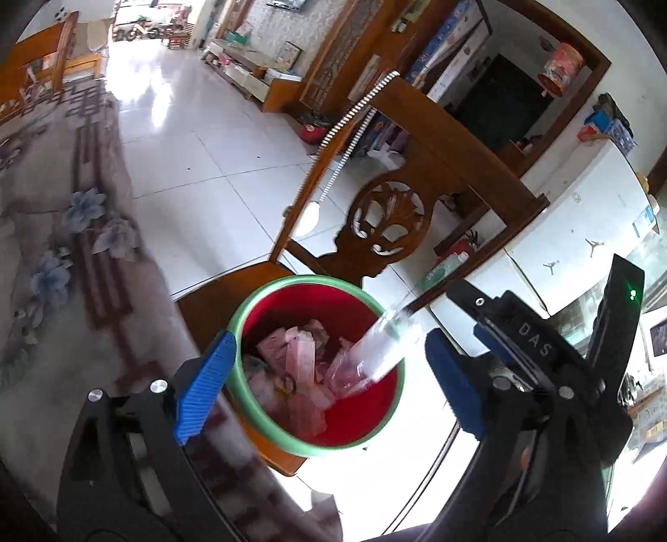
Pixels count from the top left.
depth to the spot at pixel column 503, row 290 - 112cm
the spot at pixel column 296, row 215 camera distance - 58cm
front-most of the spot at pixel column 241, row 295, the spot at pixel column 547, row 267 - the spot at pixel column 241, row 295
distance from camera to the spot at pixel column 372, row 212 - 53cm
the spot at pixel column 190, row 79 depth - 200cm
depth at the spot at pixel column 384, row 274 - 149cm
the spot at pixel column 503, row 290 ↔ the spot at pixel column 372, row 212 distance - 103cm
